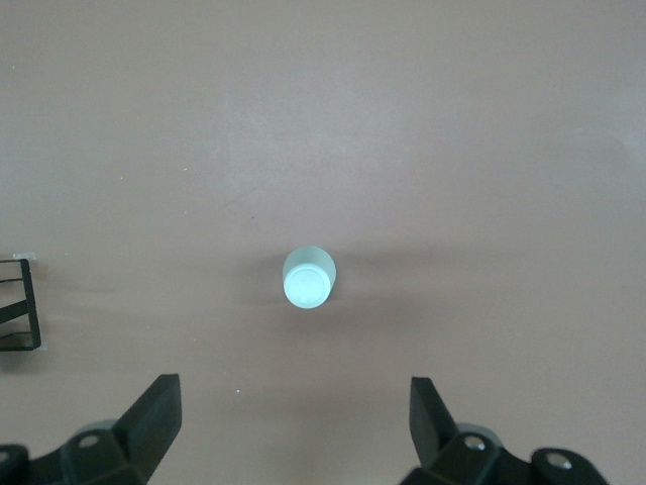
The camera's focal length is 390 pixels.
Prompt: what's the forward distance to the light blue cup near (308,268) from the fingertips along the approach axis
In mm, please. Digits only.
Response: 303

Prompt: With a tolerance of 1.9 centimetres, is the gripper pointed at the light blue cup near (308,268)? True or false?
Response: true

